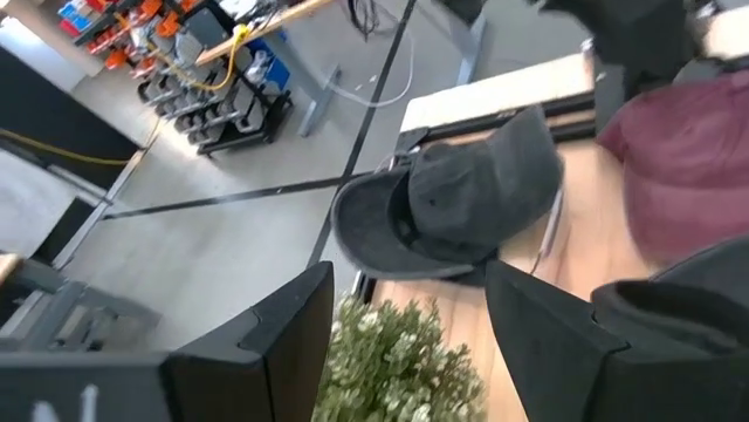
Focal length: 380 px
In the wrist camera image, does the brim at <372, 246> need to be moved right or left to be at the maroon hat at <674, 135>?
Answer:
right
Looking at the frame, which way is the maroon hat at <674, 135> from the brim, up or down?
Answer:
up
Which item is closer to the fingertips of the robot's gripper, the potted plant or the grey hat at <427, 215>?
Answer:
potted plant
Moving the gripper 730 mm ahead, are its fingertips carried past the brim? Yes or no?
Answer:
yes
